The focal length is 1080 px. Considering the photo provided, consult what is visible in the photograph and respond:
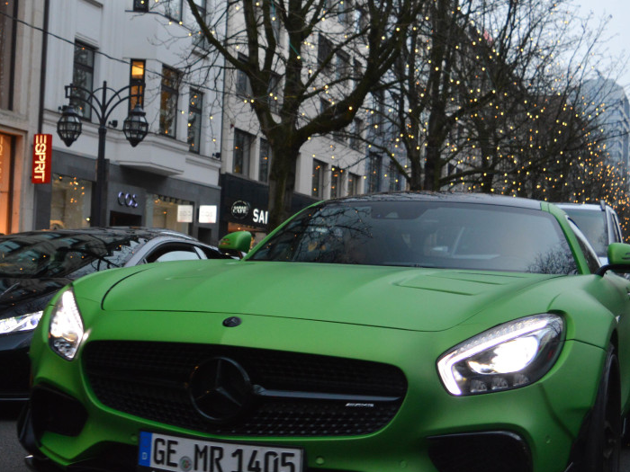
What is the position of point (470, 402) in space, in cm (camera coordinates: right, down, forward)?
(49, 53, 349)

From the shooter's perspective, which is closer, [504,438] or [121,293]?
[504,438]

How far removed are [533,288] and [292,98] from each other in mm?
14403

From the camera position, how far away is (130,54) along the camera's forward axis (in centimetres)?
3013

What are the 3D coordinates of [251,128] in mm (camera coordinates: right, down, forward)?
(-2307, -3925, 39149)

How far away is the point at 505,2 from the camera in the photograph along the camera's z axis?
28672 millimetres

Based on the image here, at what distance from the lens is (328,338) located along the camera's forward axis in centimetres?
360

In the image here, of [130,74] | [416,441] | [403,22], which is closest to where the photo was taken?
[416,441]

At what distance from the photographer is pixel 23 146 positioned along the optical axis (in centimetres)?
2571

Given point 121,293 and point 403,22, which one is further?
point 403,22

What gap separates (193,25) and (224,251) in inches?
1122

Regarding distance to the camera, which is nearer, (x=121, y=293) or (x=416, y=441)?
(x=416, y=441)

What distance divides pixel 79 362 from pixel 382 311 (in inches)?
43.7

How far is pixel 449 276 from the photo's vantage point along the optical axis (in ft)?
14.5

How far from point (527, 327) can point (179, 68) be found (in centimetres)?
2890

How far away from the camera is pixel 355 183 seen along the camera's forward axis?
175ft

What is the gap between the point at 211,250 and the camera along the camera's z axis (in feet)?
28.0

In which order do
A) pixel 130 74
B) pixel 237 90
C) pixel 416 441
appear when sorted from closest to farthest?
pixel 416 441
pixel 130 74
pixel 237 90

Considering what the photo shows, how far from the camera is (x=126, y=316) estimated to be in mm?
3916

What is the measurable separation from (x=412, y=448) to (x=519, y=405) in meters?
0.37

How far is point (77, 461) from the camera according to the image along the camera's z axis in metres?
3.80

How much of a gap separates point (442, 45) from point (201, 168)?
11726 millimetres

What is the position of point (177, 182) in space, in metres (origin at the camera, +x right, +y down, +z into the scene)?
(-4.23, -1.66, 33.06)
